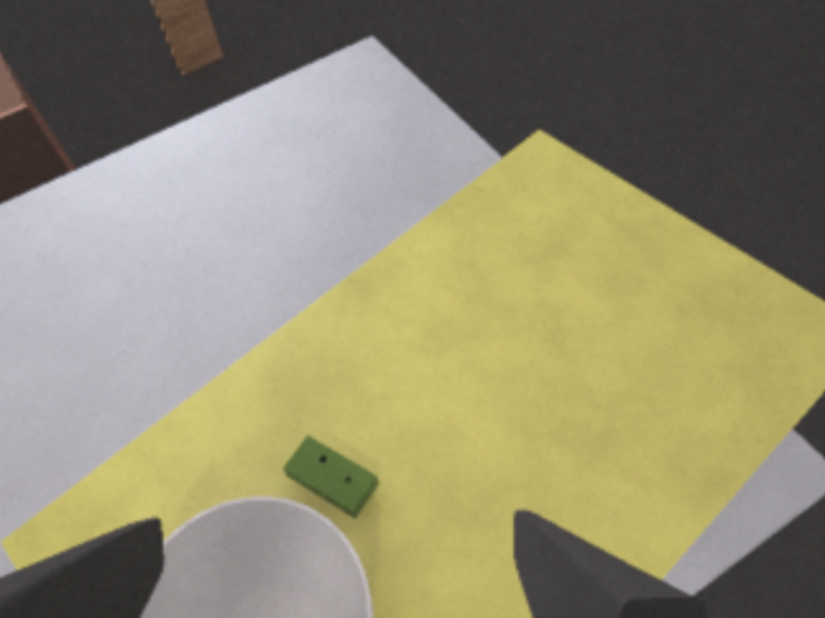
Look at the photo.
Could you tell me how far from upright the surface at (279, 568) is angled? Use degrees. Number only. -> 52
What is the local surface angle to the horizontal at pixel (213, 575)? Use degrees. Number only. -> 48
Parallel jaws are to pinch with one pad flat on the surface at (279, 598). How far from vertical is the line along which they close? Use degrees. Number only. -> 1
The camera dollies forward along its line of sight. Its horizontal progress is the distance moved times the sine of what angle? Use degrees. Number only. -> 35
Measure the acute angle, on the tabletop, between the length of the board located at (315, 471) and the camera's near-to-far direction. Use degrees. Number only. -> 54
